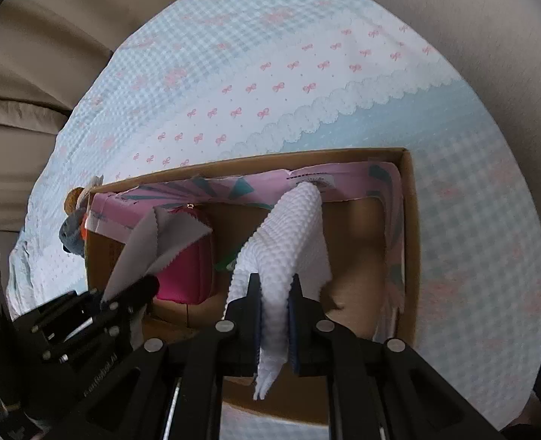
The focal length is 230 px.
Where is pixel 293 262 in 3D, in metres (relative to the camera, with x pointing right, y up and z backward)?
(0.011, -0.021, -0.110)

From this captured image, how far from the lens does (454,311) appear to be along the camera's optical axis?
15.3cm

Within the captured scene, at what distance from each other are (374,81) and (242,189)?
192 millimetres

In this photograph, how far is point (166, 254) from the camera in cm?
17.2

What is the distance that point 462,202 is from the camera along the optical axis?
0.535ft

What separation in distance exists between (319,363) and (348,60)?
28.7 cm

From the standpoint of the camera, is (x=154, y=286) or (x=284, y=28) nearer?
(x=154, y=286)

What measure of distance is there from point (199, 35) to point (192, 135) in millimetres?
202

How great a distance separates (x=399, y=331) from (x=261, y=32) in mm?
370

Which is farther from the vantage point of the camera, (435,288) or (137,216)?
(137,216)

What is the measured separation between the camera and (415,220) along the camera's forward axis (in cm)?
9.2

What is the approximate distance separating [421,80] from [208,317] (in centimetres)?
36.2

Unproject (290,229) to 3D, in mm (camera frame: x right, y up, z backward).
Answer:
(11, -5, -123)

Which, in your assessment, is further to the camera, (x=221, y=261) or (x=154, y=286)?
(x=221, y=261)

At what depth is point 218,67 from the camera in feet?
0.875

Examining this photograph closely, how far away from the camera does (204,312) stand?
236 millimetres

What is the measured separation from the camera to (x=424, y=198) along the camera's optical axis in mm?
175

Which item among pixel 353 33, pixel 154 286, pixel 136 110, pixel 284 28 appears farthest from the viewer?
pixel 136 110

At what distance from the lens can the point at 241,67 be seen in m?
0.253

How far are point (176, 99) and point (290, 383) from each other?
368 mm

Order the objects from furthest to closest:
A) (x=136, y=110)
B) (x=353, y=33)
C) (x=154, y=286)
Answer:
(x=136, y=110), (x=353, y=33), (x=154, y=286)

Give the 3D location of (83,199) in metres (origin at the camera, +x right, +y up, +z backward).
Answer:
(-0.373, 0.041, -0.345)

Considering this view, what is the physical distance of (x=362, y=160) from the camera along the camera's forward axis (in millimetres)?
107
